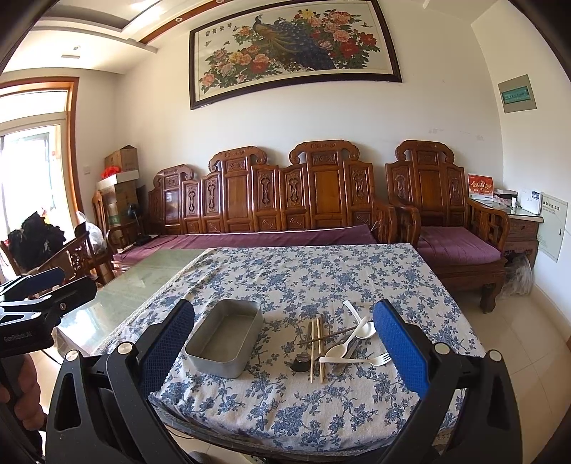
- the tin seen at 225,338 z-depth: 0.48 metres.
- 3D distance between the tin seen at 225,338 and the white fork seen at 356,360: 0.31 metres.
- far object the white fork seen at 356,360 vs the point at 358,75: The point at 358,75.
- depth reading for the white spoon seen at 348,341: 0.43 metres.
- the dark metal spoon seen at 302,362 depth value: 0.39 metres.
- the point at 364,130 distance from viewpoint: 1.43 metres.
